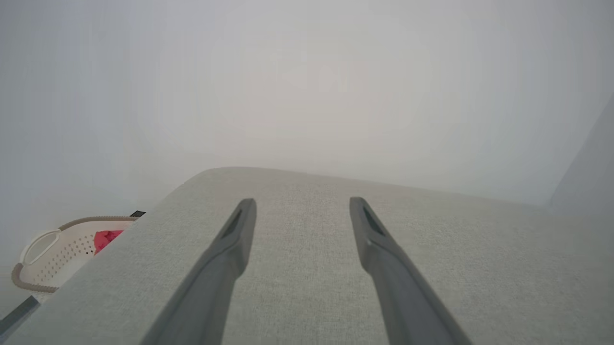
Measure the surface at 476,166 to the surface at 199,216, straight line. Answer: Approximately 711 mm.
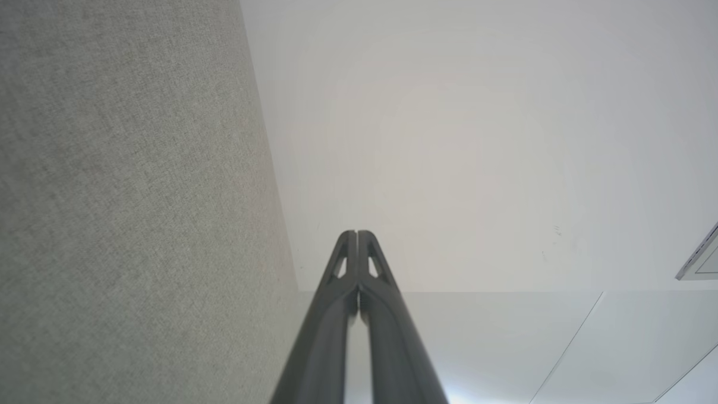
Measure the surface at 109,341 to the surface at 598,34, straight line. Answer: Approximately 613 mm.
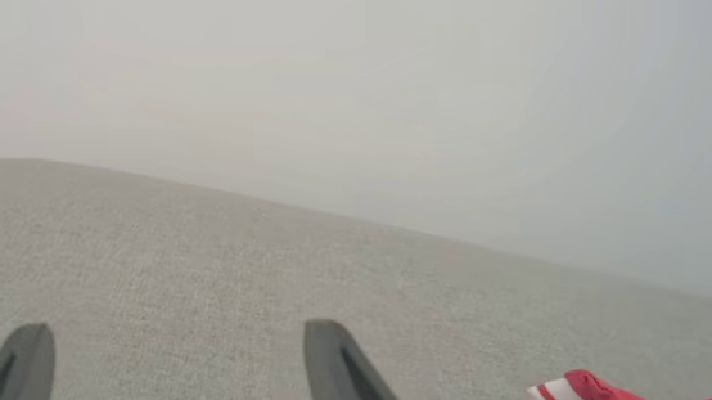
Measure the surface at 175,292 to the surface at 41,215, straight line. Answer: Approximately 125 mm.
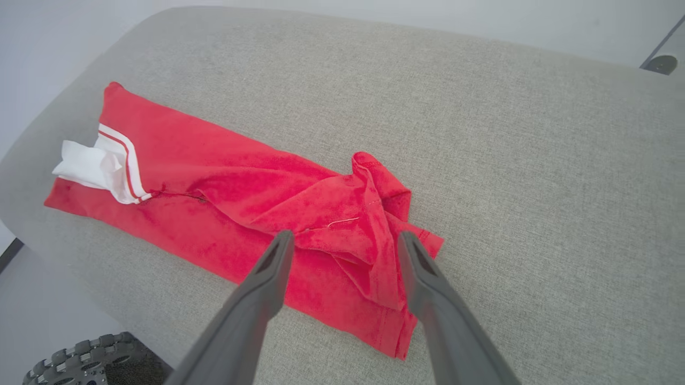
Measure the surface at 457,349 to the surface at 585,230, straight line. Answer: Approximately 223 mm.
